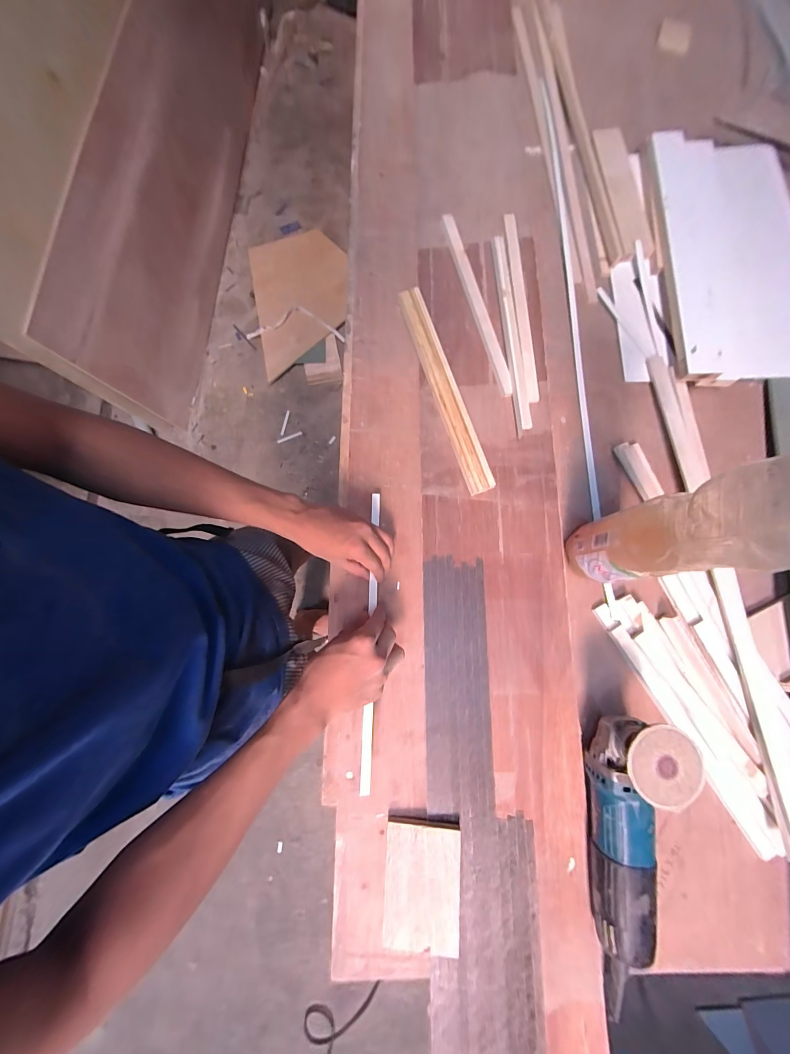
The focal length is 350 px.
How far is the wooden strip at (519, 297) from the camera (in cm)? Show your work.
Edges: (509, 213), (533, 403)
Physical span ≈ 32.1 cm
Apparent span = √((533 − 509)² + (403 − 213)²) = 192 px
Depth = focal length × physical span ÷ apparent span = 350 × 32.1 ÷ 192 = 58.5 cm
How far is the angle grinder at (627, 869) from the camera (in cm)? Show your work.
Edges: (606, 717), (616, 1023)
Physical span ≈ 33.7 cm
Apparent span = √((616 − 606)² + (1023 − 717)²) = 306 px
Depth = focal length × physical span ÷ apparent span = 350 × 33.7 ÷ 306 = 38.5 cm
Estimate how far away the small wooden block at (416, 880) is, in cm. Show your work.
Edges: (422, 819), (419, 954)
Physical span ≈ 16.2 cm
Apparent span = √((422 − 419)² + (954 − 819)²) = 135 px
Depth = focal length × physical span ÷ apparent span = 350 × 16.2 ÷ 135 = 42.0 cm
